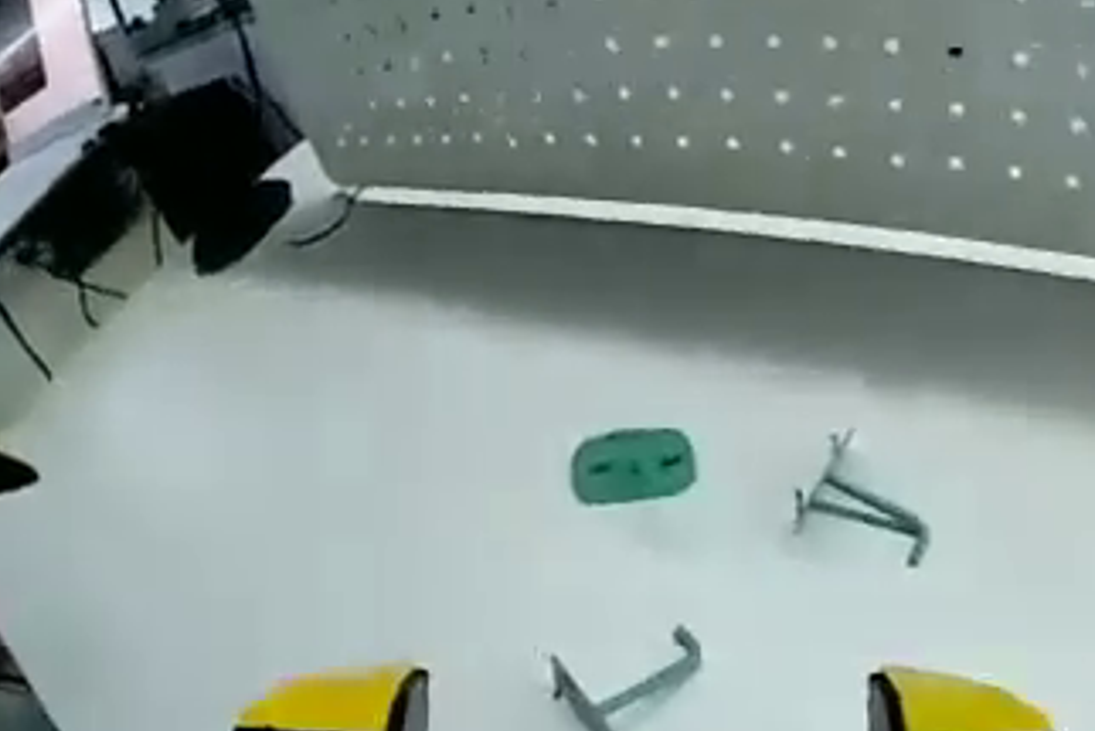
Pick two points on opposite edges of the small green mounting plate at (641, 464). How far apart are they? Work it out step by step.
True size ~ 4.3 cm
Edge pixels: (574, 471), (692, 458)
Size in the image = sqrt((692 - 574)**2 + (471 - 458)**2) = 119 px
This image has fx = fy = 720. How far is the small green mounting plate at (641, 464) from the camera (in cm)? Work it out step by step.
Depth = focal length * true size / size in the image = 720 * 4.3 / 119 = 26.0 cm
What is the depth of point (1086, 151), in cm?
24.2
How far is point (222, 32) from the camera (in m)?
2.232
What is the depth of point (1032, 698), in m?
0.163
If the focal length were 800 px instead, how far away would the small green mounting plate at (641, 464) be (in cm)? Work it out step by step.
Depth = focal length * true size / size in the image = 800 * 4.3 / 119 = 28.9 cm
